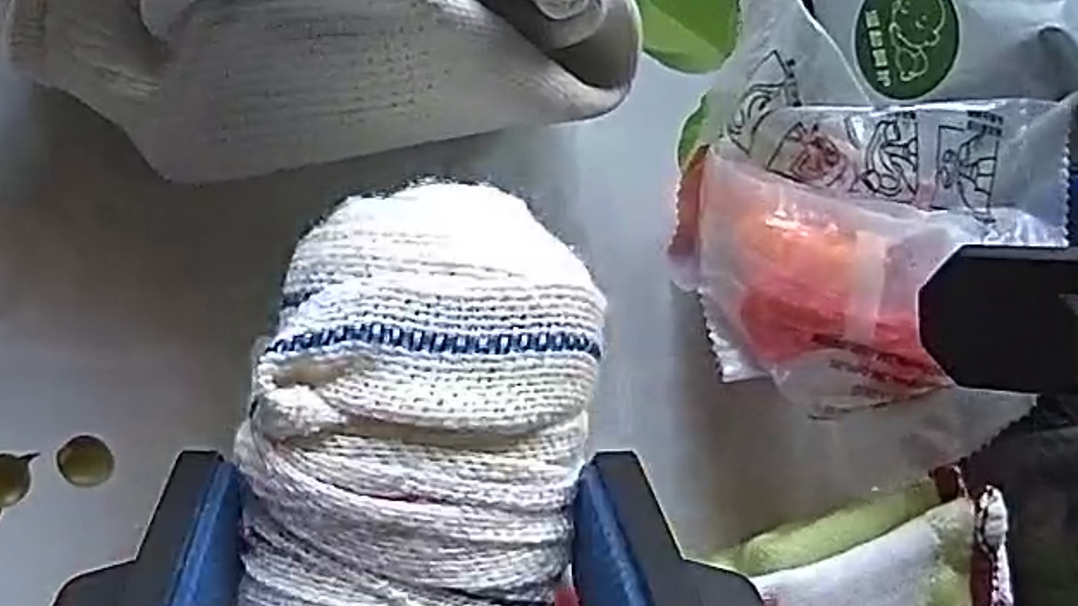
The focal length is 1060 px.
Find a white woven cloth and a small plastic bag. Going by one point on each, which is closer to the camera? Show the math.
White woven cloth: pixel (417, 429), depth ≈ 10.8 cm
Small plastic bag: pixel (829, 197), depth ≈ 15.8 cm
Depths: 10.8 < 15.8
Closer: white woven cloth
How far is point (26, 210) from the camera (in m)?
0.145
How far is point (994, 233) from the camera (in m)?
0.150
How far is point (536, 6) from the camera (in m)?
0.137
